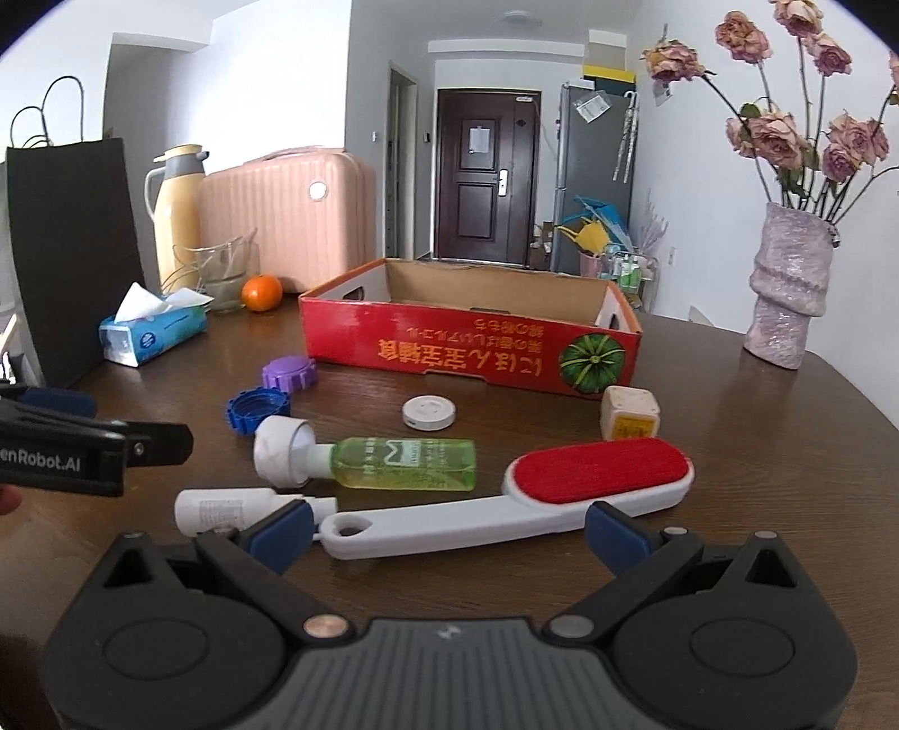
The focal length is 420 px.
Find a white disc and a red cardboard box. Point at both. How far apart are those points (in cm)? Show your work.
White disc: at (429, 413), depth ≈ 33.1 cm
Red cardboard box: at (472, 348), depth ≈ 37.7 cm
Difference across the image ≈ 6.8 cm
Depth difference = 37.7 − 33.1 = 4.6 cm
Distance = √(difference across the image² + depth difference²) = √(6.8² + 4.6²) = 8.2 cm
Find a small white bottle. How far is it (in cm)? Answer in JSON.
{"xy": [225, 508], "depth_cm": 20.3}
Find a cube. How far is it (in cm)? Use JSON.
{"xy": [629, 421], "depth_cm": 29.9}
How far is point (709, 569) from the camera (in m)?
0.075
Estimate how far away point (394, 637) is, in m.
0.053
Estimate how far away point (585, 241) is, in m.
2.512
